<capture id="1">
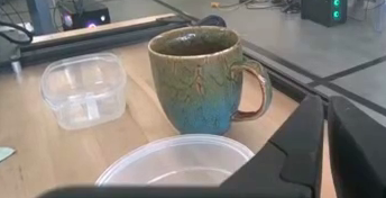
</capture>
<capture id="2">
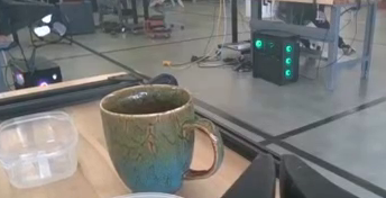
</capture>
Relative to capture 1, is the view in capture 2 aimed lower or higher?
higher
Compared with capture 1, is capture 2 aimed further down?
no
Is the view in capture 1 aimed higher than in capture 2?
no
